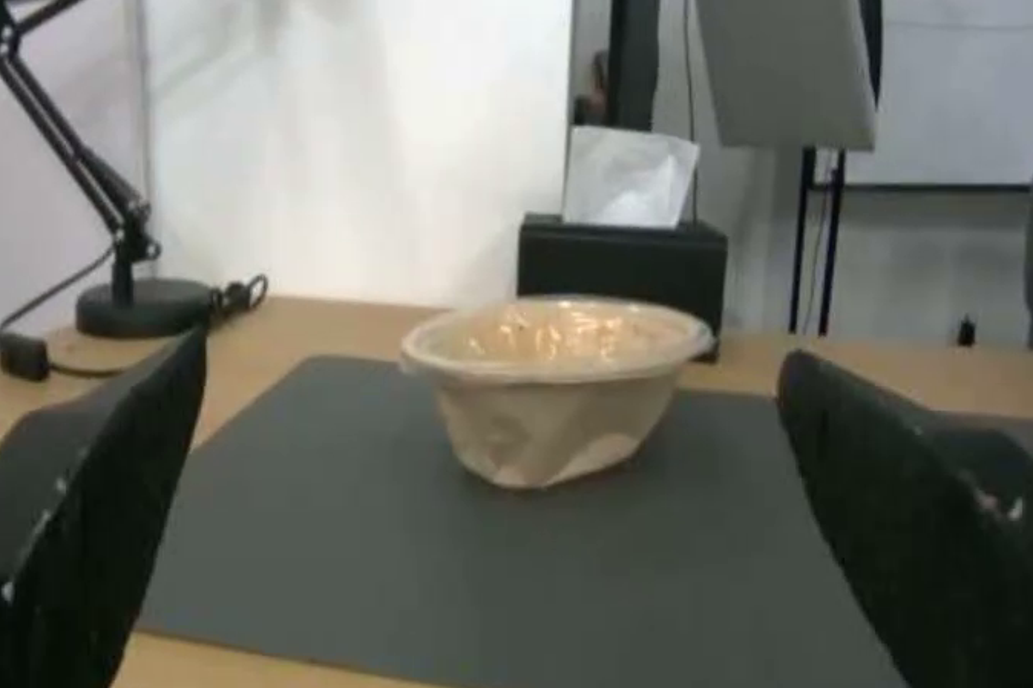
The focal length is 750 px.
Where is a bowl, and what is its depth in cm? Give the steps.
Pixel: (550, 380)
Endpoints: (439, 410), (690, 362)
Apparent span = √((690 - 439)² + (410 - 362)²) = 256 px
Physical span ≈ 15.0 cm
Depth = focal length · physical span / apparent span = 750 · 15.0 / 256 = 43.9 cm
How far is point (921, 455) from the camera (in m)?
0.095
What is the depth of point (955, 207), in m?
2.641
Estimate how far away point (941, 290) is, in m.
2.703
